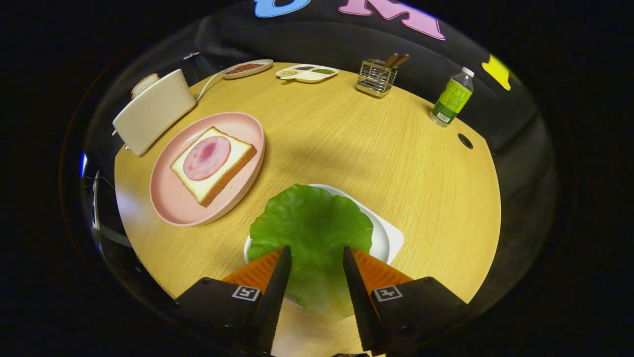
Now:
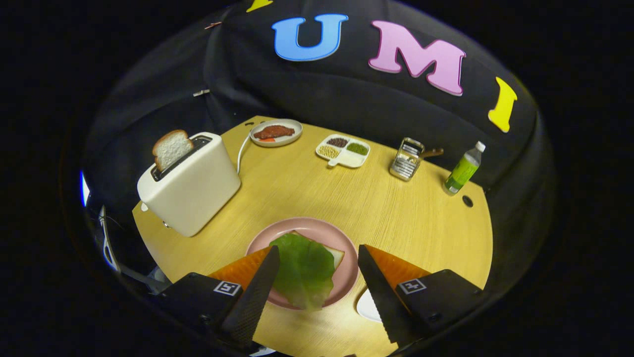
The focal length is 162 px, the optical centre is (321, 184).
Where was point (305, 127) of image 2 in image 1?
[277, 63]
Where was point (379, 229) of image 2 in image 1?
[318, 133]
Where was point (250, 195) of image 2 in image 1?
[200, 115]
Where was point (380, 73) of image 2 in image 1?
[350, 16]
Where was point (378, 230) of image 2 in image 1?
[316, 134]
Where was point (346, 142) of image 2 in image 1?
[313, 68]
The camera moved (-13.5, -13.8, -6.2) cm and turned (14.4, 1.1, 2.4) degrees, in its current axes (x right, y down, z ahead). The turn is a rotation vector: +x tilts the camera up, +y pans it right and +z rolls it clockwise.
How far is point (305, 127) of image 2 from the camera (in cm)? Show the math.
Same point in image 1: (277, 63)
Lens distortion: too large to triangulate
Depth ≈ 63.5 cm
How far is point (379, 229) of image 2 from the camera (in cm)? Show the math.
Same point in image 1: (318, 133)
Lens distortion: too large to triangulate
Depth ≈ 32.1 cm
